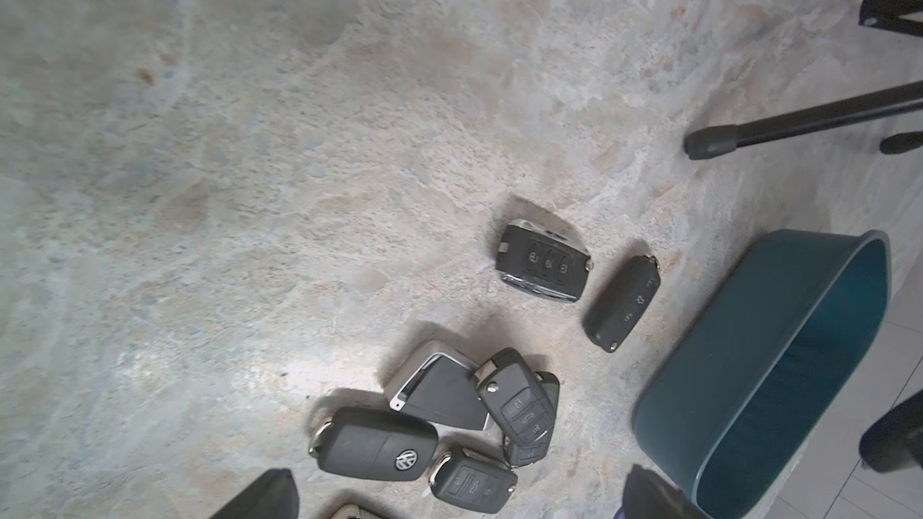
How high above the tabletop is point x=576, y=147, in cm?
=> about 0.0 centimeters
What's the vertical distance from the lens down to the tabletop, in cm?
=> about 16.3 centimeters
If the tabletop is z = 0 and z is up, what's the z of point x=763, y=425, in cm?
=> about 3.9 centimeters
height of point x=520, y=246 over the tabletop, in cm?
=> about 1.7 centimeters
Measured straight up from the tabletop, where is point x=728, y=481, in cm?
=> about 4.7 centimeters
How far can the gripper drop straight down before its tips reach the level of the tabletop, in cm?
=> about 9.9 centimeters
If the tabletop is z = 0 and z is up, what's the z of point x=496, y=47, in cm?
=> about 0.0 centimeters
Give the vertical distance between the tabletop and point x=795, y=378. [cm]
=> about 3.2 centimeters
